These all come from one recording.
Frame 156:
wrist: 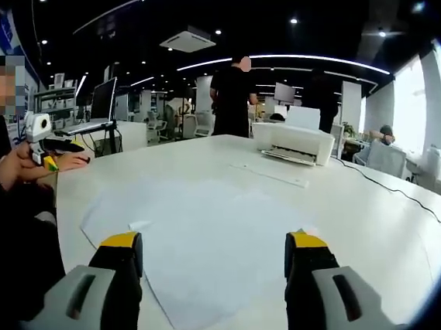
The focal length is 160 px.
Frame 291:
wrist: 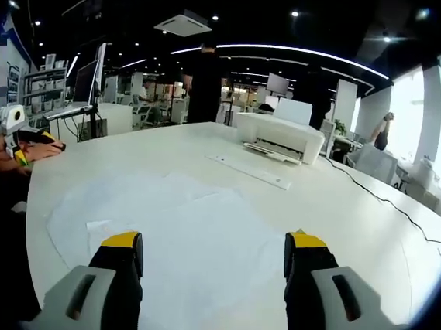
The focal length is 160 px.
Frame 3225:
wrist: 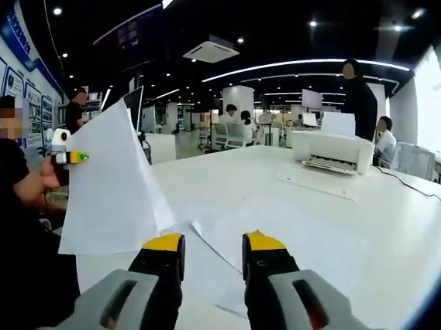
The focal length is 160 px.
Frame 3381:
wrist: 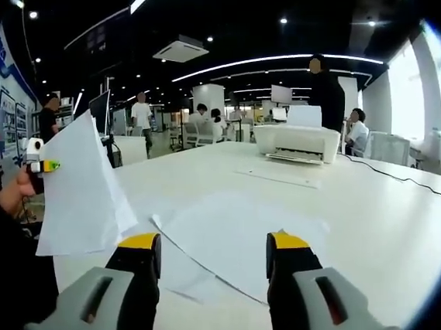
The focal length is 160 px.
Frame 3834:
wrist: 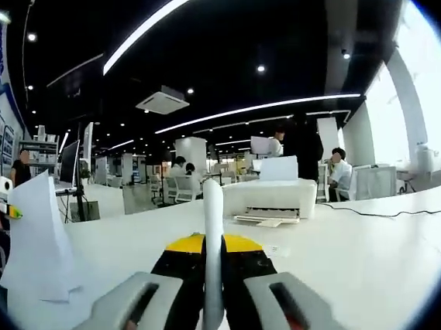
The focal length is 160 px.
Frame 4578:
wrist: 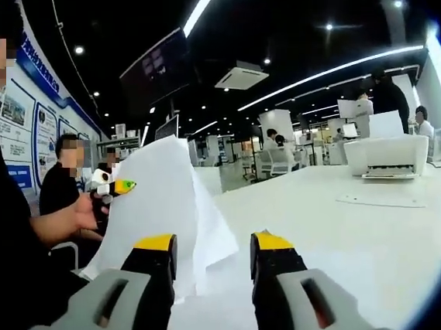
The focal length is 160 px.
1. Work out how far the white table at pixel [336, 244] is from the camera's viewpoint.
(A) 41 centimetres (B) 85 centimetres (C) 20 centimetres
C
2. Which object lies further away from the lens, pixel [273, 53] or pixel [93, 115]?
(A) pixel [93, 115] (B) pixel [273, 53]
A
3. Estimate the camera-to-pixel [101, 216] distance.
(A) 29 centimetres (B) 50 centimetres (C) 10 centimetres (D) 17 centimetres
A
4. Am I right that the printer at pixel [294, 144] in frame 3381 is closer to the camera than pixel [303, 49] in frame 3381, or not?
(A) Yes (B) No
A
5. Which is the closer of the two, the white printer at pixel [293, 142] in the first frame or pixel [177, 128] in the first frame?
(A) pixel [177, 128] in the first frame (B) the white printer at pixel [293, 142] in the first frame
B
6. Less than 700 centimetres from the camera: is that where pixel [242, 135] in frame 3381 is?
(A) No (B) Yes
B
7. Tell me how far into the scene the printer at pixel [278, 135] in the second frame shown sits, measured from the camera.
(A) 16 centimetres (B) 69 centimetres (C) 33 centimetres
B
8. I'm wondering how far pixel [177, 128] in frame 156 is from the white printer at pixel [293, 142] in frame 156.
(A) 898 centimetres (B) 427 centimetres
B
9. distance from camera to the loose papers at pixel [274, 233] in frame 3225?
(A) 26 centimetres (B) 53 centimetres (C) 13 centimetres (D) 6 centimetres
A
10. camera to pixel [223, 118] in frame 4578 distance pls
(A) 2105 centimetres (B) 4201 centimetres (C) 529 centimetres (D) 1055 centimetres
C
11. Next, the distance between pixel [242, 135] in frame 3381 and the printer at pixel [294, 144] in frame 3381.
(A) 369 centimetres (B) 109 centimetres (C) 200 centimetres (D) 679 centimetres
A
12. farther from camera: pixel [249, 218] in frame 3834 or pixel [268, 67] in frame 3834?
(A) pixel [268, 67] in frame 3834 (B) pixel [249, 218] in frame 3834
A
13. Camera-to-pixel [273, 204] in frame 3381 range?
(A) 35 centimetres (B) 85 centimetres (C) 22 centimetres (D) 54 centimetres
A
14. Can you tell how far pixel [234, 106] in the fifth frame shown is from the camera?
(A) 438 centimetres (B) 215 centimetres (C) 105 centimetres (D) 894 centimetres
A
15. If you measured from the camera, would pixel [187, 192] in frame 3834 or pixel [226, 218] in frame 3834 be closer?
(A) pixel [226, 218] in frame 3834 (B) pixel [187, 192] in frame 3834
A
